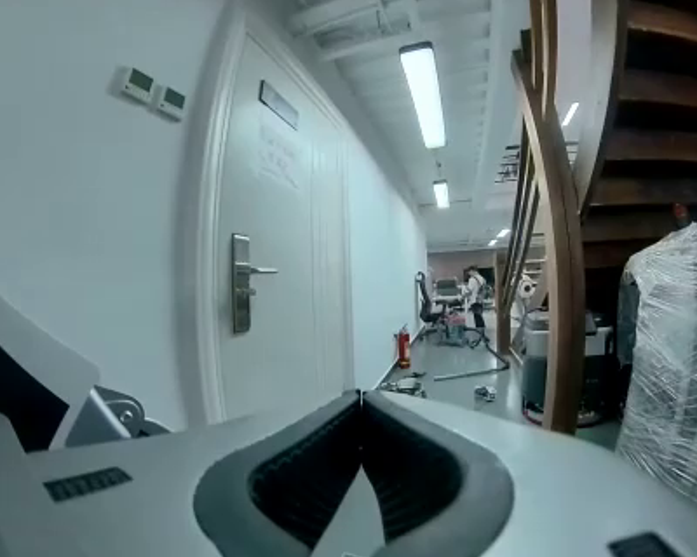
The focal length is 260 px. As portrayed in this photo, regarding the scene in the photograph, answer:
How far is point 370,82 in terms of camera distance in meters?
2.092

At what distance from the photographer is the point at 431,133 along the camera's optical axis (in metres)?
2.288

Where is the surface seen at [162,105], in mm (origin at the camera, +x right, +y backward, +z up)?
(-617, -660, 556)

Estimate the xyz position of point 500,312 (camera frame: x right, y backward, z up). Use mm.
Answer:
(2221, -3517, -523)

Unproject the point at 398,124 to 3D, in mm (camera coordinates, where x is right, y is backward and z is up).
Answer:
(576, -2753, 1804)

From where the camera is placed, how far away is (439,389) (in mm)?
2568

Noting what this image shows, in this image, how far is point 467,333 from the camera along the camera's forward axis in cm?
441.1

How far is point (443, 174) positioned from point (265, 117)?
3.680m

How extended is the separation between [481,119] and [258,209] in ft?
9.516

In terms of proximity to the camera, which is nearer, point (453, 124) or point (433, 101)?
point (433, 101)

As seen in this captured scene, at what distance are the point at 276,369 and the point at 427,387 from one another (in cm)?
200.2

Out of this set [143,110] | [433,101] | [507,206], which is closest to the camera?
[143,110]

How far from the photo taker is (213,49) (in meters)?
0.801

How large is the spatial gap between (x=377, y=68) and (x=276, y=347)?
2370 millimetres

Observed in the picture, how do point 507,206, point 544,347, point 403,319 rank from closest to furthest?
point 544,347 → point 403,319 → point 507,206

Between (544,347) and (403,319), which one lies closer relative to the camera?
(544,347)

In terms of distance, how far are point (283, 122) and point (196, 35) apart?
0.620 m

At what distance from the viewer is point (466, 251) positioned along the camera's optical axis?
4685mm

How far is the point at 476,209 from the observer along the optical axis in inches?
180.70

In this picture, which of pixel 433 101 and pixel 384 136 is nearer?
pixel 433 101

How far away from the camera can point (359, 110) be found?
2.348m

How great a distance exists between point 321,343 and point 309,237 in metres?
0.649

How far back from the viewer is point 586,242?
137.5cm
